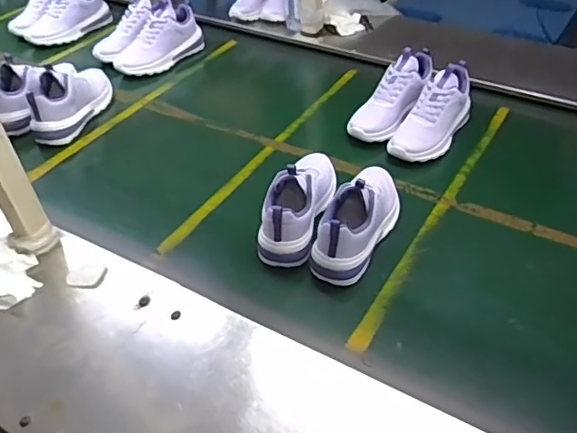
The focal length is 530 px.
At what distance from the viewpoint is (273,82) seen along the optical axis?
4.769 ft

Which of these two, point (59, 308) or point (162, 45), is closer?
point (59, 308)

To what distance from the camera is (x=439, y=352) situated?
2.244 feet

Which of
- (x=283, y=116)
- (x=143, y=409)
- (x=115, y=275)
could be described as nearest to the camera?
(x=143, y=409)

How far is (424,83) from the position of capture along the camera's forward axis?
0.995m

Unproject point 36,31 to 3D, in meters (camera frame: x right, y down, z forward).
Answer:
(-0.615, -0.451, 1.349)

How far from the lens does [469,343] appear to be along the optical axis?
69.3cm

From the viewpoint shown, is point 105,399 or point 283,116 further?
point 283,116

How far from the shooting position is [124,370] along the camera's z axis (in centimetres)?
66.7

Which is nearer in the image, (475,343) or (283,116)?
(475,343)

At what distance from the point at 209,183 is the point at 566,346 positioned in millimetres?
627

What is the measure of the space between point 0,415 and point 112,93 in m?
0.758

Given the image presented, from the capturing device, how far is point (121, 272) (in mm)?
788

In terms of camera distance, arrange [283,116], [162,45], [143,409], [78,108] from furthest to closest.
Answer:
1. [283,116]
2. [162,45]
3. [78,108]
4. [143,409]

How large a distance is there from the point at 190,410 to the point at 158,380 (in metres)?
0.061

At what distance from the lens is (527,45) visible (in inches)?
44.93

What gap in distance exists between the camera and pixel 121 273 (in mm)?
787

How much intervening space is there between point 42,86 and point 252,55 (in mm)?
564

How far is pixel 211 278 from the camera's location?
0.800 m

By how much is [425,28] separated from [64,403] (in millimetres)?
1113

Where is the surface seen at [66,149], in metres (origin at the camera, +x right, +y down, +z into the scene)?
(-0.433, -0.131, 1.067)

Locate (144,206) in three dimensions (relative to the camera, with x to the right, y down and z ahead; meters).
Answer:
(-0.251, -0.017, 0.946)

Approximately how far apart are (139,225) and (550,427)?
67.0 cm
